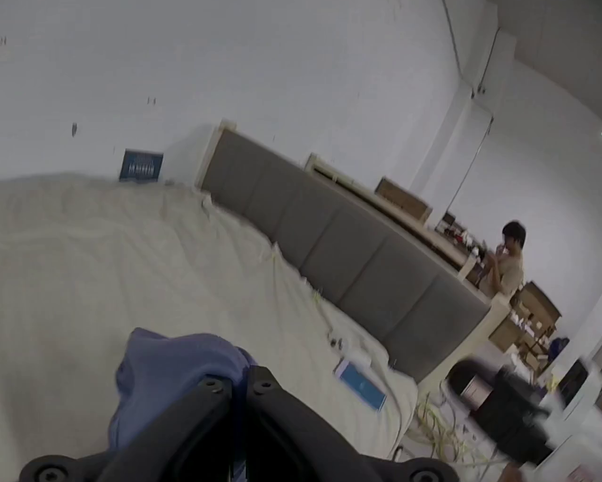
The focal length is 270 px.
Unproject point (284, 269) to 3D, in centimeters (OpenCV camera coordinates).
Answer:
(-4.7, 8.5, 79.3)

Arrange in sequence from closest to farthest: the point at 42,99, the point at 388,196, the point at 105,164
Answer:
the point at 42,99
the point at 105,164
the point at 388,196

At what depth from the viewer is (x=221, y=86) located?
1.012 meters

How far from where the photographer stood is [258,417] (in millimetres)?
72

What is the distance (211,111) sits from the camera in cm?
105.6

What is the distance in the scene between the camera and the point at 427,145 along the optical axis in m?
3.739

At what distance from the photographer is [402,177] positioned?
12.009 feet

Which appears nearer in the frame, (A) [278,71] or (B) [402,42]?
(A) [278,71]

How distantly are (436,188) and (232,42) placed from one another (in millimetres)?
3909

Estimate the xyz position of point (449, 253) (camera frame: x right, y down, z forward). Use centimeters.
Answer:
(79.3, 5.5, 130.6)

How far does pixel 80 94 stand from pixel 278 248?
0.873 meters

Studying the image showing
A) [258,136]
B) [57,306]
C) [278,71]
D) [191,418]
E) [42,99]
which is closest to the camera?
[191,418]

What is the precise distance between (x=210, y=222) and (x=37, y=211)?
0.542 meters

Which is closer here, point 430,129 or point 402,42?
point 402,42

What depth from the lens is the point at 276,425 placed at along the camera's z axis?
0.066 m

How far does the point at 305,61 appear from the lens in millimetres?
1257

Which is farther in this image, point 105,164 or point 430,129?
point 430,129

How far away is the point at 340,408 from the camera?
488 mm

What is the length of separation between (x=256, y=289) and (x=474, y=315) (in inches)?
21.45

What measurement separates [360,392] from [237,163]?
33.37 inches

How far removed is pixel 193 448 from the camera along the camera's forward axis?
0.176 feet

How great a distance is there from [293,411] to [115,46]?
1.064m

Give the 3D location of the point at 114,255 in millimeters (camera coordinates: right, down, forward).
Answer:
(-417, 31, 502)
